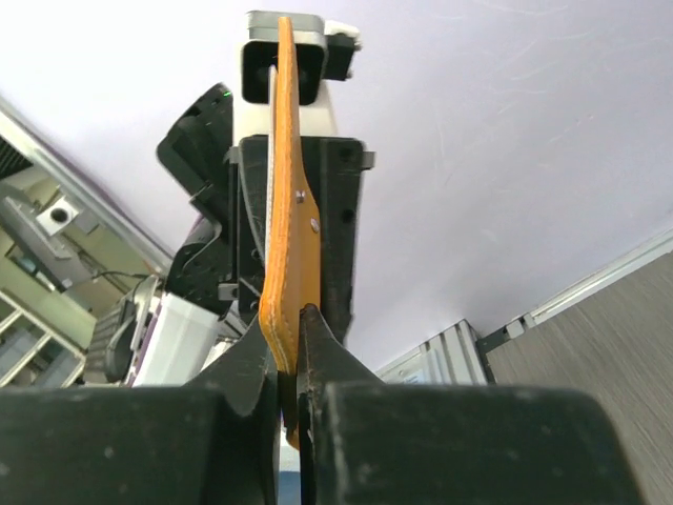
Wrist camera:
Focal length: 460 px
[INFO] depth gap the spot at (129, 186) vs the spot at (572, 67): 0.092 meters.
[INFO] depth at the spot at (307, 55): 0.223 meters.
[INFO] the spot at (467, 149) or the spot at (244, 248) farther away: The spot at (467, 149).
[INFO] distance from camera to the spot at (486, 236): 0.701 meters.
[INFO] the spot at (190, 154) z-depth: 0.307 meters.
